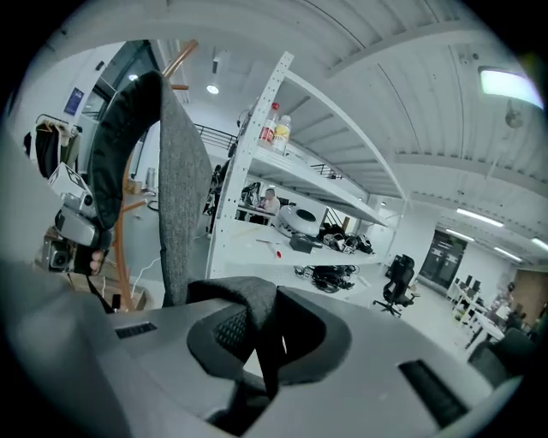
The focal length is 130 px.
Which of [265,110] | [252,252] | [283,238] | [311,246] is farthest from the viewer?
[283,238]

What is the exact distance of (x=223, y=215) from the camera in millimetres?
457

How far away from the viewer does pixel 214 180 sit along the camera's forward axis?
2.072 m

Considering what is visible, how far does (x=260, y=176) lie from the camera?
106.5 centimetres

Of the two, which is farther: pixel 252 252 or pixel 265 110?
pixel 252 252

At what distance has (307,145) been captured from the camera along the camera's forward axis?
1082 mm

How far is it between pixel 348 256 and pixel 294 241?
572 millimetres

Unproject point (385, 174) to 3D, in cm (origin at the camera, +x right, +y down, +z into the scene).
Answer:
(105.8, -43.7, 96.0)

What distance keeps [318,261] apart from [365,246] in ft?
3.410

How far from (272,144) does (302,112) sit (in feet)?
1.422

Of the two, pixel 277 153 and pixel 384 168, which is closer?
pixel 277 153

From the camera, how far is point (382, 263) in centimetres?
142.6

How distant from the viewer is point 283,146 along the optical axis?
0.489m

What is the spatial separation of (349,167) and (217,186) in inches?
78.23

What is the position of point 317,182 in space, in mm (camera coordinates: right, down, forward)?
(204, -181, 578)

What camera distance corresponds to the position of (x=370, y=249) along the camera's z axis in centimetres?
135.4

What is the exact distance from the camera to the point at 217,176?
203.0cm

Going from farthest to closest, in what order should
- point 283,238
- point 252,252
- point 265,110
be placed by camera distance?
point 283,238 > point 252,252 > point 265,110

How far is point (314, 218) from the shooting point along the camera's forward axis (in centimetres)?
104.8

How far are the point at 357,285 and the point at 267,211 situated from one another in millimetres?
1929

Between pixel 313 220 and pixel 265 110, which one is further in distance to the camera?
pixel 313 220

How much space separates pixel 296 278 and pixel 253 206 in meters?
1.774

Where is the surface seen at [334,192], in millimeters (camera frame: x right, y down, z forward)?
(321, -149, 642)
